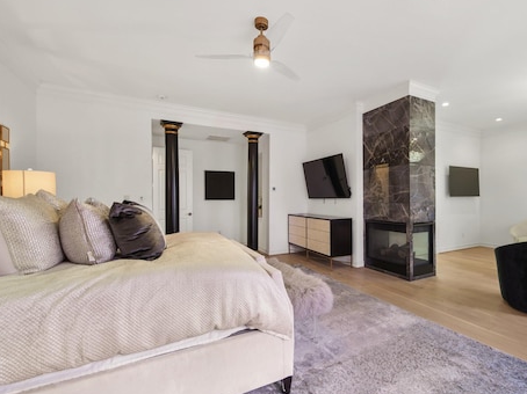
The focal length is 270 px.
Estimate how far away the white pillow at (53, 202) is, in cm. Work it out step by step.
Edge pixels: (40, 189), (63, 209)
True span ~ 20.9 cm
Span in the image = sqrt((63 - 40)**2 + (209 - 189)**2) = 30 px
Depth = focal length * true span / span in the image = 270 * 20.9 / 30 = 188.1 cm
